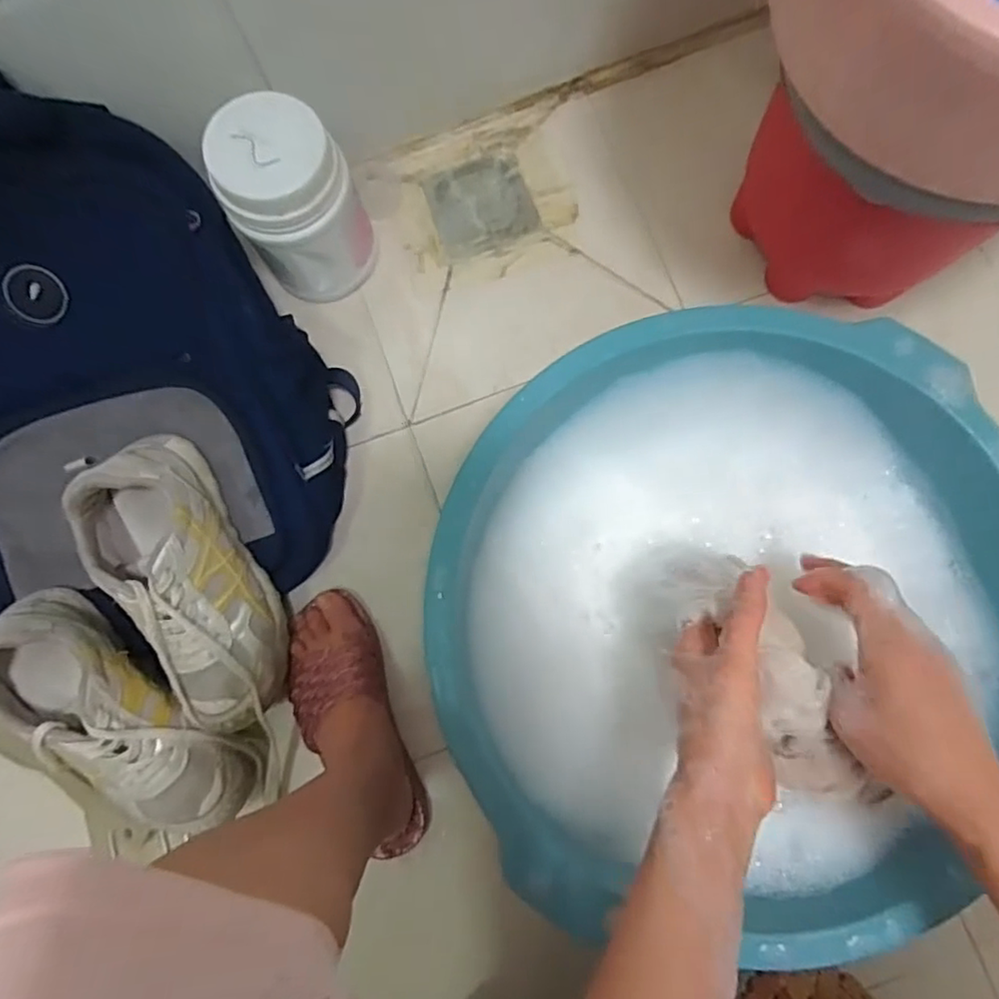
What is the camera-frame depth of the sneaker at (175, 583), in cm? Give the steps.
Edge pixels: (114, 454), (259, 719)
True size parallel to the image plane ≈ 25.0 cm
Apparent size = √((259 - 114)² + (719 - 454)²) = 302 px
Focal length ≈ 620 px
Depth = focal length · true size / apparent size = 620 · 25.0 / 302 = 51.3 cm
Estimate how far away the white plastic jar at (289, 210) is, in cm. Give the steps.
Edge pixels: (228, 101), (354, 292)
True size parallel to the image plane ≈ 20.8 cm
Apparent size = √((354 - 228)² + (292 - 101)²) = 229 px
Depth = focal length · true size / apparent size = 620 · 20.8 / 229 = 56.3 cm
